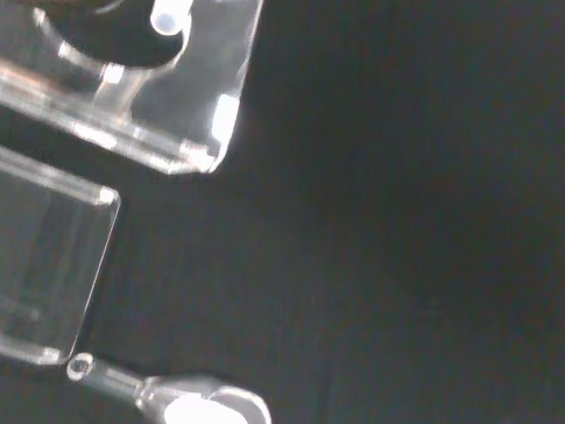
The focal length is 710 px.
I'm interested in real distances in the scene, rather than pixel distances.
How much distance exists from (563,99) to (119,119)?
0.543m

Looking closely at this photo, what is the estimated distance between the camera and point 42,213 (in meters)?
0.367

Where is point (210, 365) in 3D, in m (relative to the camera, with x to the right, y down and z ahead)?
(-0.038, 0.081, 0.378)

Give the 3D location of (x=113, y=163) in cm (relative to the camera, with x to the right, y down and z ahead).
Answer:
(-9.5, -2.7, 39.9)

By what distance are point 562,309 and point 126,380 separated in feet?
1.088

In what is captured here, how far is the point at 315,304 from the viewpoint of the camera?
42.6 cm

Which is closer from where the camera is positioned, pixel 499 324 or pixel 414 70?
pixel 499 324

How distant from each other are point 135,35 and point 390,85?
20.0cm

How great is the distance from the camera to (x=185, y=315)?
383 millimetres

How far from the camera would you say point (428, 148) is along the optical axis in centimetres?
53.2

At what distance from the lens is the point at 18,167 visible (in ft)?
1.217

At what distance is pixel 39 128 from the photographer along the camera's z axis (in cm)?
38.6

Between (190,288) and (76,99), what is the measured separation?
0.698 feet

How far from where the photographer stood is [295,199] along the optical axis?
1.482ft

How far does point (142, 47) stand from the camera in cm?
44.3

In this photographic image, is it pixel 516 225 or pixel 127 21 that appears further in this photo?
pixel 516 225

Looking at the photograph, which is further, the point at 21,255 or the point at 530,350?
the point at 530,350

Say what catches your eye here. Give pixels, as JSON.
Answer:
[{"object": "small clear spoon", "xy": [193, 416]}]
